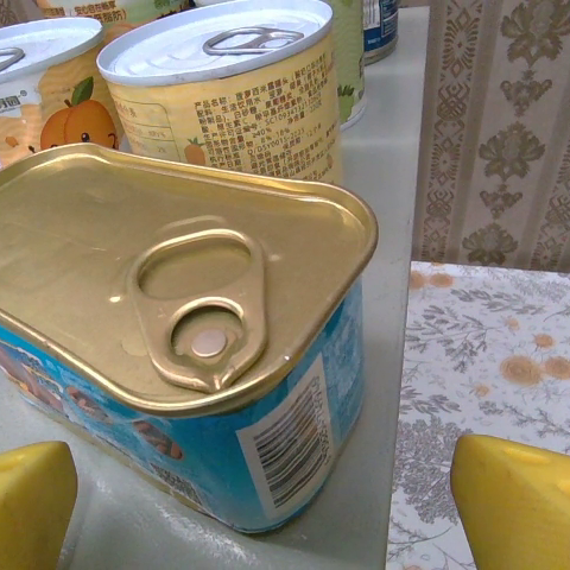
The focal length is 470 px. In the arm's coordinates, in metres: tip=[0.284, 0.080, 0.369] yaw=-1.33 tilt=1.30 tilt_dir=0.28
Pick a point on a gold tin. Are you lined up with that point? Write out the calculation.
Gold tin: at (143, 279)
Where the gripper would land if it went straight down: (264, 461)
Gap right in the image ~ -0.014 m
Gap up in the image ~ 0.013 m
Image right, in the arm's axes = (cos(yaw), sin(yaw)) = (cos(-1.33), sin(-1.33)) = (0.238, -0.971)
Image up, in the arm's axes = (-sin(yaw), cos(yaw)) = (0.971, 0.238)
Move = gap right * image right + gap up * image up = -0.014 * (0.238, -0.971) + 0.013 * (0.971, 0.238) = (0.009, 0.017) m
Target = tip + move = (0.284, 0.080) + (0.009, 0.017) = (0.293, 0.097) m
Length of the move = sqrt(0.009**2 + 0.017**2) = 0.019 m
Lined up (within 0.02 m)? 0.019 < 0.02, so yes
